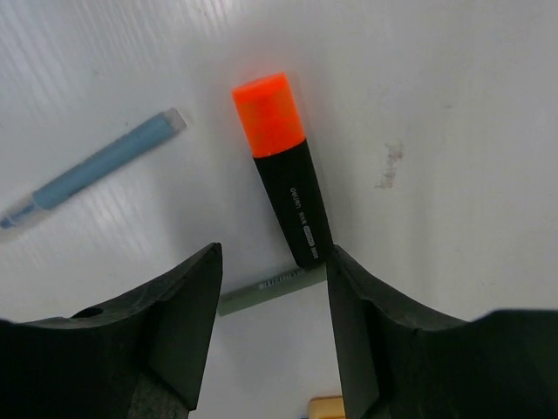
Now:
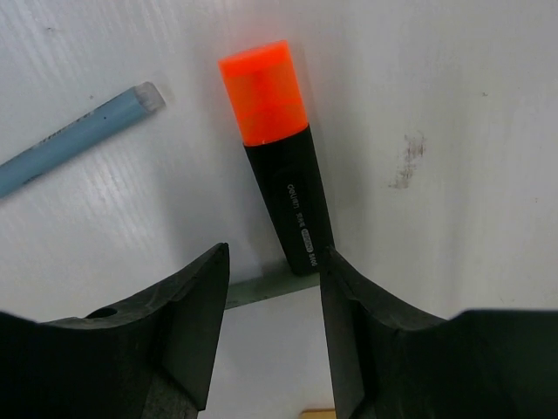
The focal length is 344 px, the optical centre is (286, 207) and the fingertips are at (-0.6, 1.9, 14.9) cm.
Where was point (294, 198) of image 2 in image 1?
[296, 199]
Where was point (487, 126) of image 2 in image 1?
[453, 133]
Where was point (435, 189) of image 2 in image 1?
[415, 188]
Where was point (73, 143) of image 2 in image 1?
[112, 160]
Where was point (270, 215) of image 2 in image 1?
[276, 215]
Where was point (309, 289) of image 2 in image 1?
[314, 285]
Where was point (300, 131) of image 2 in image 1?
[298, 143]
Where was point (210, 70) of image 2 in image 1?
[223, 97]
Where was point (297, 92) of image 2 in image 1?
[295, 113]
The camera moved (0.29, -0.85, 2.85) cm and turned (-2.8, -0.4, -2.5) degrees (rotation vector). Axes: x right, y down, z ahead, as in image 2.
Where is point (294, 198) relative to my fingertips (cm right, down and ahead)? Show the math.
Match in image 1: (296, 199)
Lens distortion: small
With the camera's turn undone = (296, 199) rotated by (2.8, 0.4, 2.5) degrees = (299, 183)
Disparity in y = 183 - 198 = -15 px
Pixels from centre = 183 - 207 = -24 px
Depth = (focal length * move down - pixels from centre * move ahead) / disparity = (344 * (-0.85) - (-24) * 2.85) / (-15) = (-292.4 - (-68.4)) / (-15) = -224 / (-15) = 14.9 cm
Right of the camera = (x - centre x) * depth / focal length = (294 - 286) * 14.9 / 344 = 0.3 cm
Down from the camera = (y - centre y) * depth / focal length = (198 - 207) * 14.9 / 344 = -0.4 cm
Offset = (right, down, depth) - fingertips = (0.3, -0.4, 14.9) - (-0.6, 1.9, 14.9) = (0.9, -2.3, 0.0) cm
If I closed now, would that point be between the fingertips? no
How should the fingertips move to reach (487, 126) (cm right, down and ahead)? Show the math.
Match in image 1: (453, 133)
Lens distortion: small
With the camera's turn undone = (453, 133) rotated by (2.8, 0.4, 2.5) degrees = (461, 122)
Disparity in x = 461 - 487 = -26 px
Pixels from centre = 461 - 286 = 175 px
Depth = (focal length * move right - pixels from centre * move ahead) / disparity = (344 * 0.29 - 175 * 2.85) / (-26) = (99.76 - 498.75) / (-26) = -398.99 / (-26) = 15.3 cm
Right of the camera ≈ 9.1 cm
Down from the camera ≈ -3.6 cm
Offset = (right, down, depth) - fingertips = (9.1, -3.6, 15.3) - (-0.6, 1.9, 14.9) = (9.7, -5.5, 0.4) cm
If I closed now, would that point be between the fingertips? no
